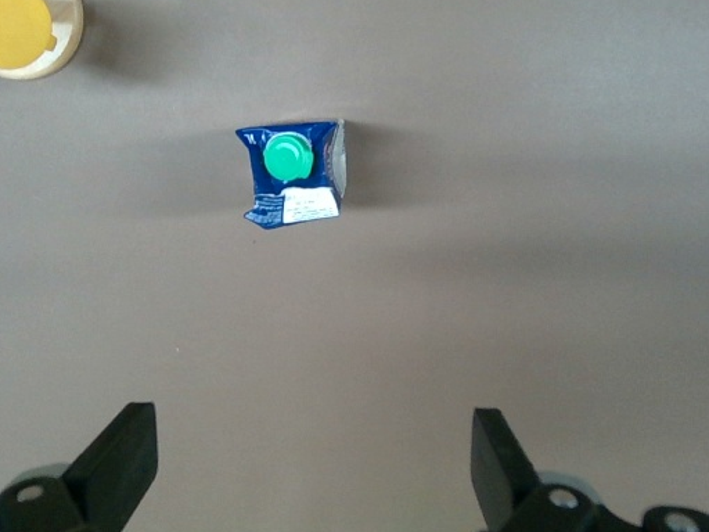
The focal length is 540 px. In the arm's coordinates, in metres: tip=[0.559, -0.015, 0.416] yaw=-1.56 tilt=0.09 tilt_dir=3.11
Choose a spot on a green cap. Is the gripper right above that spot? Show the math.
Green cap: pixel (287, 153)
Spot straight below the gripper: (340, 224)
Offset right in the image ≈ -0.030 m
Offset up in the image ≈ 0.081 m
Image right, in the arm's axes = (cos(yaw), sin(yaw)) = (cos(-1.56), sin(-1.56)) = (0.011, -1.000)
Image up, in the arm's axes = (-sin(yaw), cos(yaw)) = (1.000, 0.011)
Move = offset right · image right + offset up · image up = -0.030 · (0.011, -1.000) + 0.081 · (1.000, 0.011) = (0.081, 0.031) m
Target = tip + move = (0.559, -0.015) + (0.081, 0.031) = (0.640, 0.016) m
Distance to move = √(0.081² + 0.031²) = 0.087 m
Lined up (within 0.02 m)? 0.087 ≥ 0.02, so no
